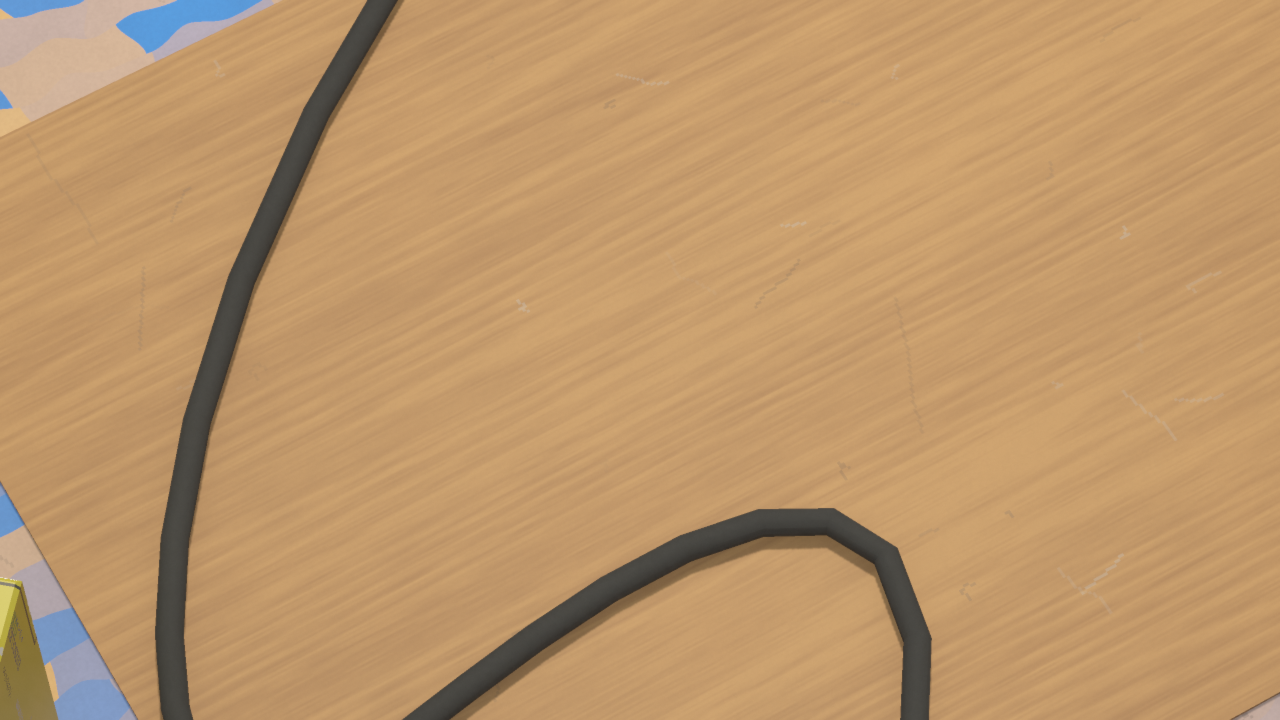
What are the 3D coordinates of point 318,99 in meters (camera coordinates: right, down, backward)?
(-0.059, -0.047, -0.889)

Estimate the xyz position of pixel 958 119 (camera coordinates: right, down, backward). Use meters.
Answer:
(0.058, -0.044, -0.893)

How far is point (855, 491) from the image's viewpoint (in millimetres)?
858

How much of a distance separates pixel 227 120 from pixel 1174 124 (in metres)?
0.173

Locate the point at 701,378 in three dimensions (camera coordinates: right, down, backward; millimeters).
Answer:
(11, 3, -868)

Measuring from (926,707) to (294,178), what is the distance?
0.500 ft

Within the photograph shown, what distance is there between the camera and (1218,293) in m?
0.876

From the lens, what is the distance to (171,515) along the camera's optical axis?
85.0cm

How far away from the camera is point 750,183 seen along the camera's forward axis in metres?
0.887

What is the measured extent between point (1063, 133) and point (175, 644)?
18.9cm

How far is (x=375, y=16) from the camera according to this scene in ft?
2.945

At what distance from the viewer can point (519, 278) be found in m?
0.878

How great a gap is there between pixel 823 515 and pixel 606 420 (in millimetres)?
44

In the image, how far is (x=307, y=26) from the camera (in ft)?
2.959

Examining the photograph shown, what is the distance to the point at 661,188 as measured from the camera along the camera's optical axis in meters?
0.886

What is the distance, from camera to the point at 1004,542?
0.853m

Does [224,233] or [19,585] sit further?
[224,233]

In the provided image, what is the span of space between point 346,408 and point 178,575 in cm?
4.5

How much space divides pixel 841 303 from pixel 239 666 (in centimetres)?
12.7

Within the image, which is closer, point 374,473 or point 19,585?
point 19,585
